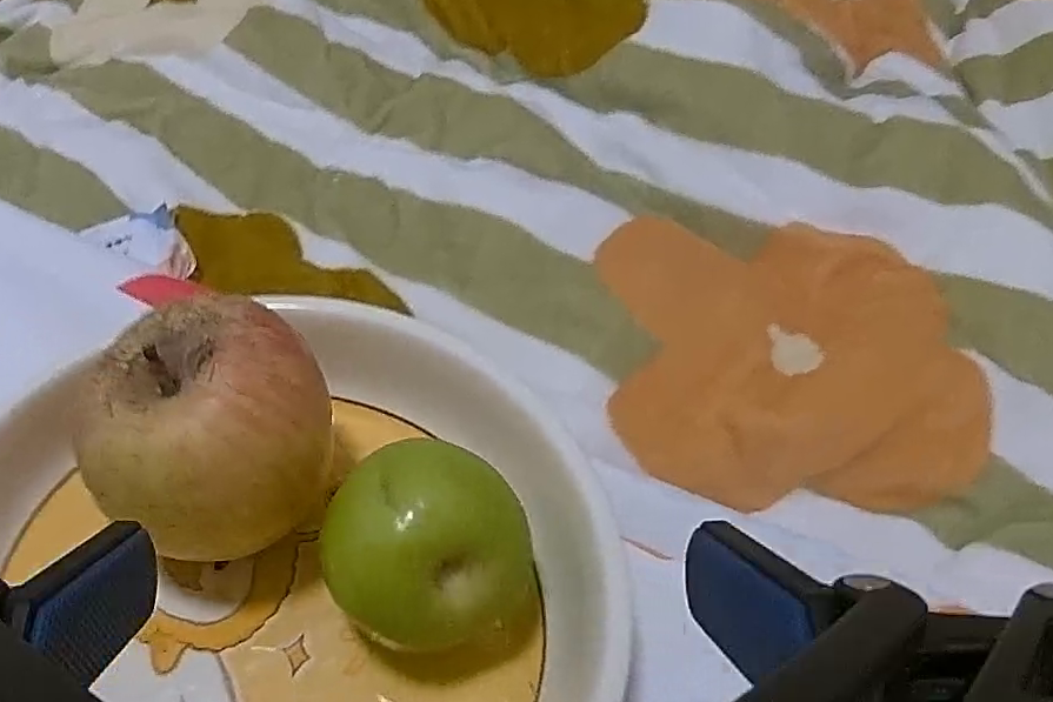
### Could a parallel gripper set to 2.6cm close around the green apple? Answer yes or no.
no

